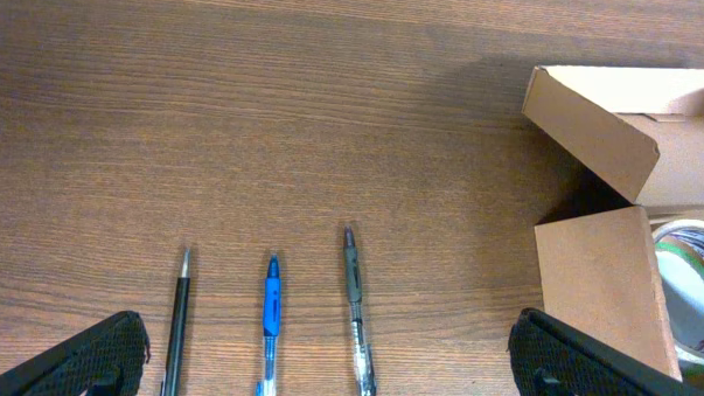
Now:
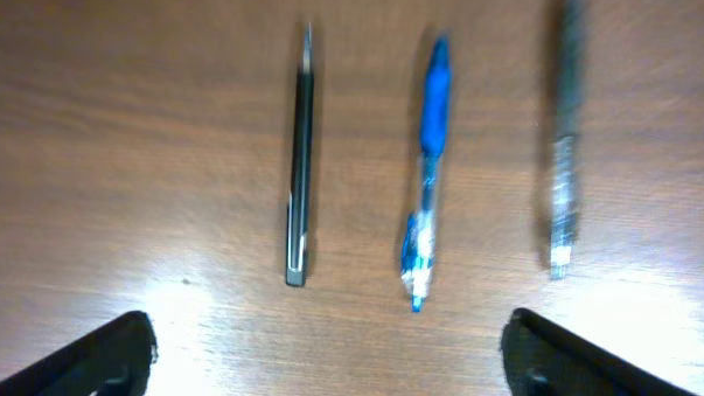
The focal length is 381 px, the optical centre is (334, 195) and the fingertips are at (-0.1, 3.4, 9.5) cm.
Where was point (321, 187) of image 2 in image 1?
[191, 364]
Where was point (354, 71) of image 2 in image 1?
[218, 278]
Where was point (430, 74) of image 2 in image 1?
[266, 280]
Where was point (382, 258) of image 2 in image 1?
out of view
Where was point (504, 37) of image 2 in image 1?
[314, 255]
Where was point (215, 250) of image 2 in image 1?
out of view
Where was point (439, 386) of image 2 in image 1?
out of view
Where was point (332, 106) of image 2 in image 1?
[202, 303]
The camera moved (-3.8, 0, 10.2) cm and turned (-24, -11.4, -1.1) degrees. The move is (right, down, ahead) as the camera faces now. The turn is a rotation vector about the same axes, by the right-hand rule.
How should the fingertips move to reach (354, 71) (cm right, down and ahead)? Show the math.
Same point in image 1: (218, 278)
Lens distortion: small
Corrected for the turn = (218, 278) rotated by (24, 11.4, 1.1) degrees = (298, 114)
Disparity in x = 298 - 354 = -56 px
Pixels from centre = 298 - 334 = -36 px
Depth = (focal length * move right - pixels from centre * move ahead) / disparity = (381 * (-3.8) - (-36) * 10.2) / (-56) = (-1447.8 - (-367.2)) / (-56) = -1080.6 / (-56) = 19.3 cm
Right of the camera = (x - centre x) * depth / focal length = (354 - 334) * 19.3 / 381 = 1.0 cm
Down from the camera = (y - centre y) * depth / focal length = (71 - 195) * 19.3 / 381 = -6.3 cm
From the fingertips = (right, down, depth) - fingertips = (1.0, -6.3, 19.3) - (-0.1, 3.4, 9.5) = (1.1, -9.7, 9.8) cm
If I closed now, would that point be between the fingertips? no
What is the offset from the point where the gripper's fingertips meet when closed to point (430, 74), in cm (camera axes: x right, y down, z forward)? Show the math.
Same point in image 1: (266, 280)
Lens distortion: small
Corrected for the turn = (266, 280) rotated by (24, 11.4, 1.1) degrees = (344, 117)
Disparity in x = 344 - 430 = -86 px
Pixels from centre = 344 - 334 = 10 px
Depth = (focal length * move right - pixels from centre * move ahead) / disparity = (381 * (-3.8) - 10 * 10.2) / (-86) = (-1447.8 - 102) / (-86) = -1549.8 / (-86) = 18.0 cm
Right of the camera = (x - centre x) * depth / focal length = (430 - 334) * 18.0 / 381 = 4.5 cm
Down from the camera = (y - centre y) * depth / focal length = (74 - 195) * 18.0 / 381 = -5.7 cm
From the fingertips = (right, down, depth) - fingertips = (4.5, -5.7, 18.0) - (-0.1, 3.4, 9.5) = (4.6, -9.1, 8.5) cm
If I closed now, would that point be between the fingertips? no
